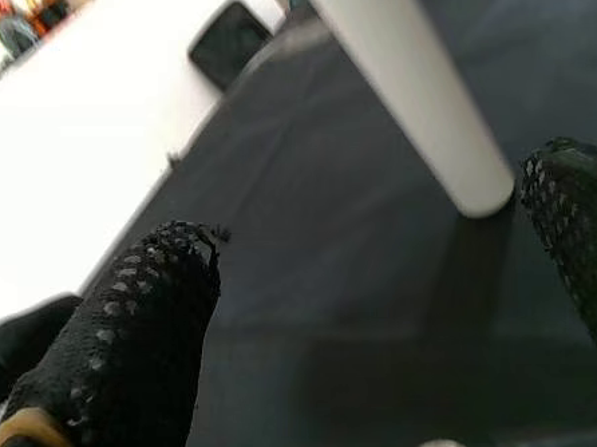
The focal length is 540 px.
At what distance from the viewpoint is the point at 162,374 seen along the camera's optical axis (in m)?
0.07

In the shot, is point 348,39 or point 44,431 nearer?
point 44,431

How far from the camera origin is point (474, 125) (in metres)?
0.19

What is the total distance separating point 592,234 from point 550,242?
0.01 meters

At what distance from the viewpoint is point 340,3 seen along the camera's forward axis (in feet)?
0.52

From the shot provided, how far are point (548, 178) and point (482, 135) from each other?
10.4 centimetres

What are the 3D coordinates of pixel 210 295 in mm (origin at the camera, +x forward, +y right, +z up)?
(94, -15, -12)

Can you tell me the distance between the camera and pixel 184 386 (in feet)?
0.25

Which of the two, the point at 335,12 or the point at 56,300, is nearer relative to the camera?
the point at 335,12

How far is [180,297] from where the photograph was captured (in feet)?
0.27

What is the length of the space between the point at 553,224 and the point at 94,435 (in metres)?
0.07

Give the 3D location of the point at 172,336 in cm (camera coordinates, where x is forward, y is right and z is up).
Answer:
(7.6, -1.7, -1.5)

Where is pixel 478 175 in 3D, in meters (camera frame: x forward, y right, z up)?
(0.193, 0.066, 0.017)

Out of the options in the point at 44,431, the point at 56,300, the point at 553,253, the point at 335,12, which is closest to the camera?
the point at 44,431

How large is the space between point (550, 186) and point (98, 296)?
0.07 m

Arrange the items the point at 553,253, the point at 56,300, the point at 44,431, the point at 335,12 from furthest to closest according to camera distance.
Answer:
the point at 56,300
the point at 335,12
the point at 553,253
the point at 44,431

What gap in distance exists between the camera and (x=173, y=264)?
8.5cm

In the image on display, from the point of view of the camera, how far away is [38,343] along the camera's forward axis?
231mm

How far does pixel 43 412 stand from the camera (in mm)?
63

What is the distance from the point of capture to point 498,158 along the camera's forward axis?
197 mm

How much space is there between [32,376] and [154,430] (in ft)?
0.05

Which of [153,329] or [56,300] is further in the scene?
[56,300]

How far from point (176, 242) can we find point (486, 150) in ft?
0.45
